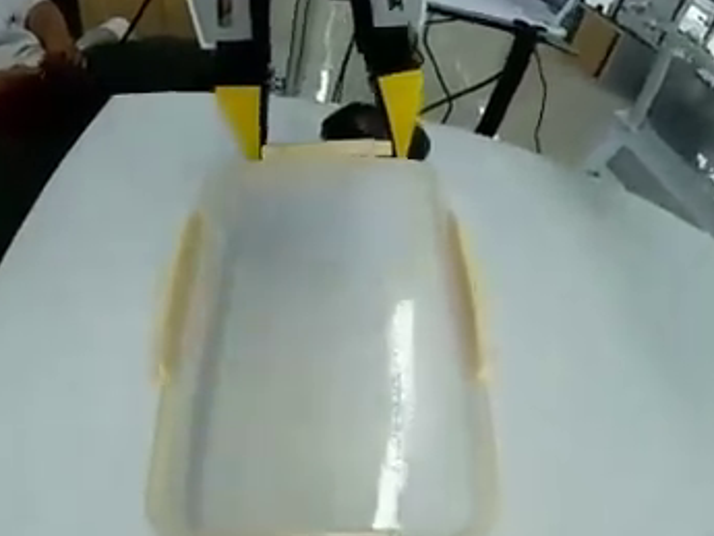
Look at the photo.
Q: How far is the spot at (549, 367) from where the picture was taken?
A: Maybe 29.4 centimetres.
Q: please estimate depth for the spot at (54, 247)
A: It's 27.1 centimetres away.
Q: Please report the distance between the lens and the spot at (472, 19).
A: Its depth is about 42.0 centimetres.
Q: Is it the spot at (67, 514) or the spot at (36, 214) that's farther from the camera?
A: I think the spot at (36, 214).
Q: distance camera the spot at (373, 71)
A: 18.3 centimetres or so.
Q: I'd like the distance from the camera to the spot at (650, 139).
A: Its depth is about 93.2 centimetres.
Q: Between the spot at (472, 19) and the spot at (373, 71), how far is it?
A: Approximately 33.0 centimetres.
